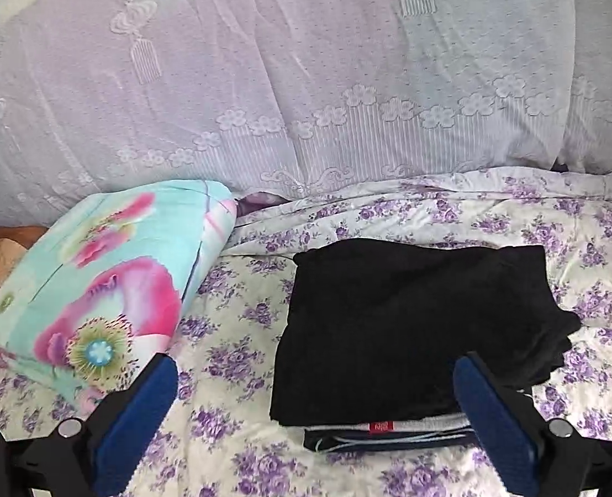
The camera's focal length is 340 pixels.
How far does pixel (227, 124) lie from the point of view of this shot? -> 543 millimetres
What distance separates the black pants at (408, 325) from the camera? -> 311 millimetres
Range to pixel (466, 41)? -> 372 millimetres
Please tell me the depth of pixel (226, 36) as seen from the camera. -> 450 millimetres
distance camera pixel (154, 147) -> 575 millimetres
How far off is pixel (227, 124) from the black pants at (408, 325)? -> 435 millimetres
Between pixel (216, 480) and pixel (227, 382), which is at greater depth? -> pixel (227, 382)
